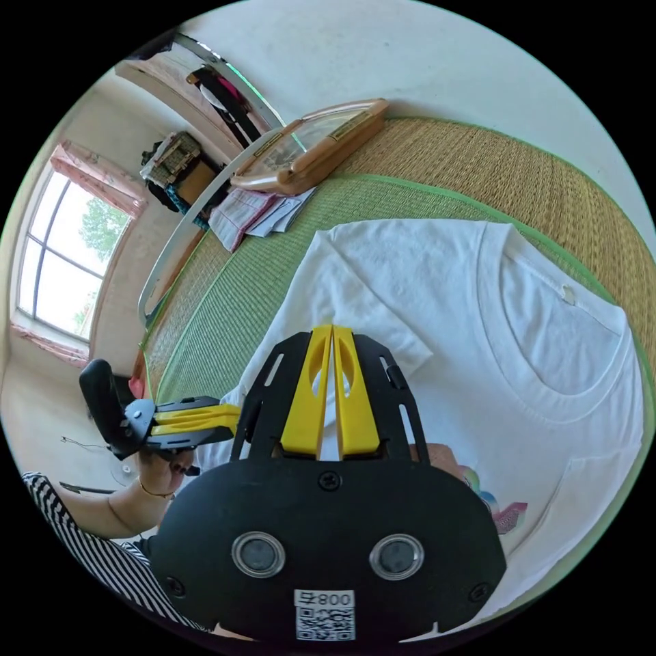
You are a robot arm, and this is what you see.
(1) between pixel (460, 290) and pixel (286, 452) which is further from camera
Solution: pixel (460, 290)
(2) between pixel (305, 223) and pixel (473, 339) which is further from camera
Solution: pixel (305, 223)
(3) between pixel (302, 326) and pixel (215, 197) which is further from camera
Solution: pixel (215, 197)
